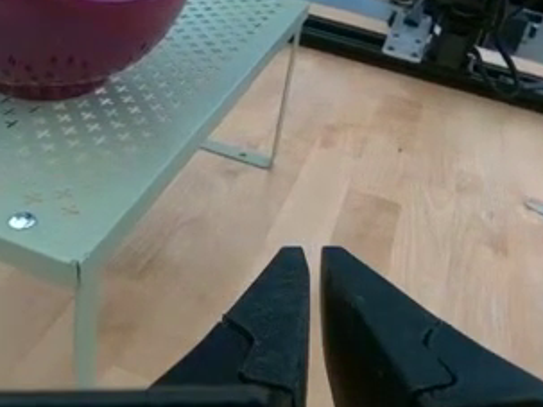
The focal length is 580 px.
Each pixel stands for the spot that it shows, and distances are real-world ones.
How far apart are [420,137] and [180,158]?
1.371 feet

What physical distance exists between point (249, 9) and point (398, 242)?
218 mm

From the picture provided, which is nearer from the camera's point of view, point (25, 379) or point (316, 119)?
point (25, 379)

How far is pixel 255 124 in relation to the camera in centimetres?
58.3

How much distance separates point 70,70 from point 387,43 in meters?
0.602

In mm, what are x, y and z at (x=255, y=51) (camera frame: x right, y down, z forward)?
(-10, -95, 357)

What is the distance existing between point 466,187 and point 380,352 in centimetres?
52.3

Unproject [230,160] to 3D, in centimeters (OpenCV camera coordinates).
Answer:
(-3.8, -4.0, 53.0)

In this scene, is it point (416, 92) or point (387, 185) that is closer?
point (387, 185)

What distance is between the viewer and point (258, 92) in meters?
0.641

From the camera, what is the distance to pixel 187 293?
39.5cm

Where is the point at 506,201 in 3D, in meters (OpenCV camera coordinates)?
(0.221, -0.002, 0.553)

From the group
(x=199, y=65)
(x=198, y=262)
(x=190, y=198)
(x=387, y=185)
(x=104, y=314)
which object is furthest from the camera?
(x=387, y=185)

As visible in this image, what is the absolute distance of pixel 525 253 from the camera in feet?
1.624

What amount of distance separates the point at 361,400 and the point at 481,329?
368 millimetres

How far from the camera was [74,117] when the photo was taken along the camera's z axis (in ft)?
0.865

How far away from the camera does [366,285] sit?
3.49 inches

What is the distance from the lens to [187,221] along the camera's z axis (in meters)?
0.455

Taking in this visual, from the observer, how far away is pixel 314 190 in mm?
514

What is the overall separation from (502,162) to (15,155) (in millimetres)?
513

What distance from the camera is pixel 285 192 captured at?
0.507 metres

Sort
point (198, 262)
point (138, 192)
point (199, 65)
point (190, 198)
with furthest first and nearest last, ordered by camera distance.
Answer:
point (190, 198), point (198, 262), point (199, 65), point (138, 192)

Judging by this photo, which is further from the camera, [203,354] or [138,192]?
[138,192]
